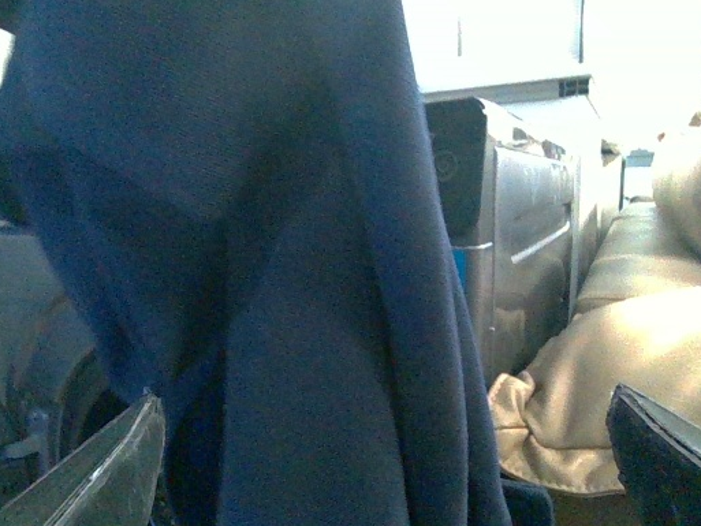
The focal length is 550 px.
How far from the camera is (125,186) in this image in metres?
0.139

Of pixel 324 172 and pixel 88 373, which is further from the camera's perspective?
pixel 88 373

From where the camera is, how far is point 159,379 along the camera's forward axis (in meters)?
0.169

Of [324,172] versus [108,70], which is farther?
[324,172]

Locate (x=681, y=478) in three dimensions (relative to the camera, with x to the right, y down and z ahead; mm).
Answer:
(48, 31, 79)

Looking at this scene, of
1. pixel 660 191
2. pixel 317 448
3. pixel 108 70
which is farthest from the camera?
pixel 660 191

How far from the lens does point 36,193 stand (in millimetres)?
159

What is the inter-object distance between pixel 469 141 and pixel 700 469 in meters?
0.283

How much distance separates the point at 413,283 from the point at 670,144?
797mm

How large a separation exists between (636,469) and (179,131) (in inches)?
4.67

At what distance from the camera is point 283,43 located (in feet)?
0.463

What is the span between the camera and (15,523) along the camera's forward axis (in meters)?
0.063

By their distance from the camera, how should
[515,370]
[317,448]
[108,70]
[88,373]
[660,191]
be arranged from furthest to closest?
[660,191] > [88,373] > [515,370] > [317,448] > [108,70]

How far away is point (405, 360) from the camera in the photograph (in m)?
0.160

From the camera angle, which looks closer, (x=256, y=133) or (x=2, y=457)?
(x=256, y=133)

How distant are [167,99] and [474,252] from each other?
0.233 metres

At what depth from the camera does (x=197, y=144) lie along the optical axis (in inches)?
5.34

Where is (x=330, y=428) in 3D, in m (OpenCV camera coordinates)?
(-0.006, 0.047, 0.154)

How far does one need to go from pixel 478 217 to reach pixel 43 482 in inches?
11.39

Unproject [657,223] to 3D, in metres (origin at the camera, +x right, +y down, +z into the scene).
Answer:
(0.504, -0.065, 0.911)

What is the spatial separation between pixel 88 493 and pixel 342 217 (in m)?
0.102

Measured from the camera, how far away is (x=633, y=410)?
0.091m

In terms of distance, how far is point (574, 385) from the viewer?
34.0 centimetres
